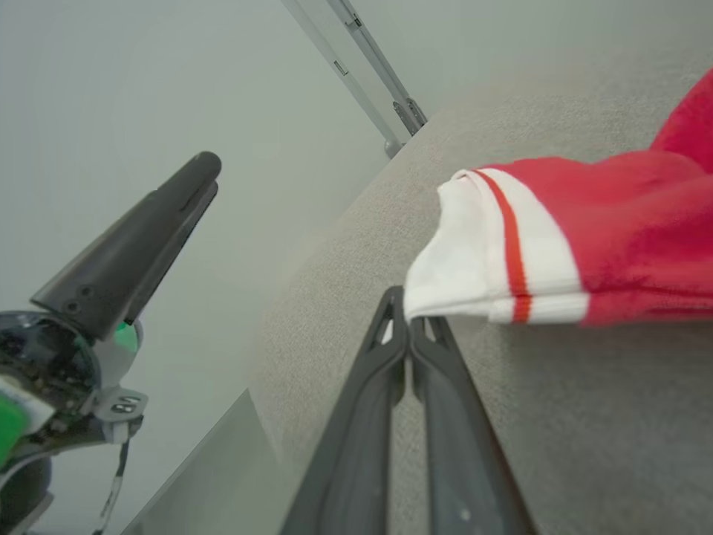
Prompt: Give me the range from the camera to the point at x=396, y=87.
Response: 1119 millimetres

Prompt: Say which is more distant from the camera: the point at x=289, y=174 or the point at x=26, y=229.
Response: the point at x=289, y=174

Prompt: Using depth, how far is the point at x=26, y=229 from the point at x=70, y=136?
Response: 176 millimetres

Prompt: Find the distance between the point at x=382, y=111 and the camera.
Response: 960 millimetres

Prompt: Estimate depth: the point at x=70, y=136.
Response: 666 millimetres

